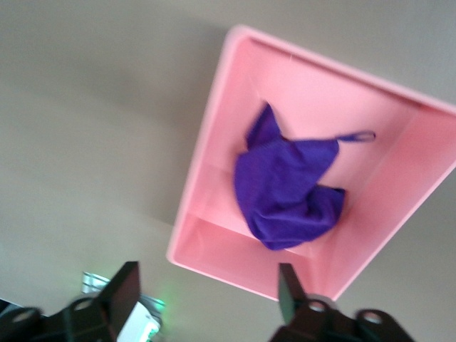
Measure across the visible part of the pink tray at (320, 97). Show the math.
True size: about 24.3 cm
Opposite edges: (198, 141), (407, 217)
Apparent size = sqrt((407 - 198)^2 + (217 - 141)^2) = 222 px
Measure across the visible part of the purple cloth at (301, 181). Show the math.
True size: about 16.4 cm
Opposite edges: (241, 155), (343, 200)
Apparent size = sqrt((343 - 241)^2 + (200 - 155)^2) = 111 px
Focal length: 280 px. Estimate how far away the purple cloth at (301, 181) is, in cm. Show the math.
Distance = focal length * true size / apparent size = 280 * 16.4 / 111 = 41.4 cm
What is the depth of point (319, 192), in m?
0.401
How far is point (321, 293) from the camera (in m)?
0.415
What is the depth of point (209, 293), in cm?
58.2
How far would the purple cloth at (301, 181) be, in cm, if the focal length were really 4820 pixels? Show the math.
Distance = focal length * true size / apparent size = 4820 * 16.4 / 111 = 712.1 cm
